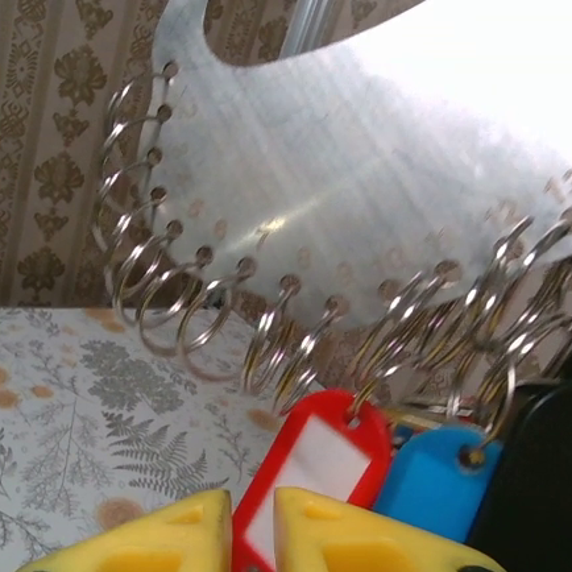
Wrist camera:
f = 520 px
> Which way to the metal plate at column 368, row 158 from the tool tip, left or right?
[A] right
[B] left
A
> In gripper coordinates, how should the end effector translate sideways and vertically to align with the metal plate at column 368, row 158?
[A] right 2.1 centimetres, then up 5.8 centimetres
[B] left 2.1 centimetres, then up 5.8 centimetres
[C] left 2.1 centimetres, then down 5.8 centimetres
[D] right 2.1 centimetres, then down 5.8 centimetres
A
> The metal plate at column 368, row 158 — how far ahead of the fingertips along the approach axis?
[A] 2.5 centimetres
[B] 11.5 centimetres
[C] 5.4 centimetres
A
